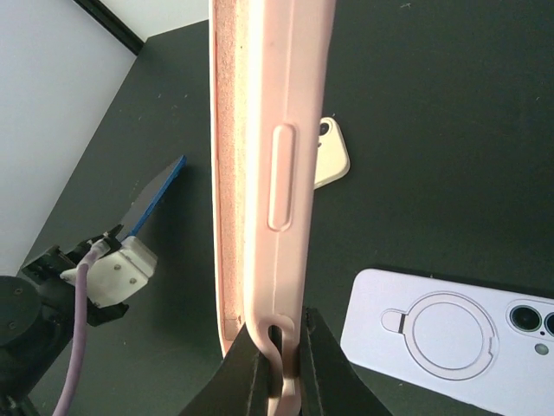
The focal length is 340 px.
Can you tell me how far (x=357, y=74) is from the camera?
389 millimetres

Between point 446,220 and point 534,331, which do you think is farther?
point 446,220

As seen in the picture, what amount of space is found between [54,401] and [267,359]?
52.8cm

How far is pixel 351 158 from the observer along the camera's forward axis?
34.7 centimetres

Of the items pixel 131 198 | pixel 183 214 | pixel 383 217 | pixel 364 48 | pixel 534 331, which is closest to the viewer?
pixel 534 331

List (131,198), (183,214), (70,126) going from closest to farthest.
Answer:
(183,214), (131,198), (70,126)

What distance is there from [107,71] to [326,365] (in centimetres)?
90.7

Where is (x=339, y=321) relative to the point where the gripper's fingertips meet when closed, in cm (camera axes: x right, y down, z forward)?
(5.3, 6.2, 19.2)

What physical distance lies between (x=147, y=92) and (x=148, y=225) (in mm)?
323

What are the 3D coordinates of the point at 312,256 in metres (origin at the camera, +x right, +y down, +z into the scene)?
(0.038, 0.045, 0.326)

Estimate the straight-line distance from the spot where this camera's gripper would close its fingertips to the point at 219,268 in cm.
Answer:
4.6

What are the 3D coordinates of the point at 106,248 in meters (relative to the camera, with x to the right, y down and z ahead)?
(-0.161, 0.038, 0.325)

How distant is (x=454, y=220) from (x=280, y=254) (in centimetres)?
25.2

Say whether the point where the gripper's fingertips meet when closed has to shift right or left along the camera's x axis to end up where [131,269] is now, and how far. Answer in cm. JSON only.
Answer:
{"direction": "left", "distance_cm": 13.9}

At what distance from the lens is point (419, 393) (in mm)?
236

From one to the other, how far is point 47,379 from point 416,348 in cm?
50.5

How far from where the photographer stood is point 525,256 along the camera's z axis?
0.235m

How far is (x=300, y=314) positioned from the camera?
0.070 m

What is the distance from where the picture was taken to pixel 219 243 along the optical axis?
132 millimetres

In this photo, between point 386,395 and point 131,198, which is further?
point 131,198

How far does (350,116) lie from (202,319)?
0.273 metres

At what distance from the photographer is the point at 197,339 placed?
361 millimetres

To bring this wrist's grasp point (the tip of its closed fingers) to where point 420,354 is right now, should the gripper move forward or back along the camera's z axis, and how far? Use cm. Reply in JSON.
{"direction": "forward", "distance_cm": 14.2}

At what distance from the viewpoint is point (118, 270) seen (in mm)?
322

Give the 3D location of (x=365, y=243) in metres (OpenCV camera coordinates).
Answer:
(0.082, 0.030, 0.303)

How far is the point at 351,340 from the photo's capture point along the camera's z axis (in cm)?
26.9

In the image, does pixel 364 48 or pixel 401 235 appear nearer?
pixel 401 235
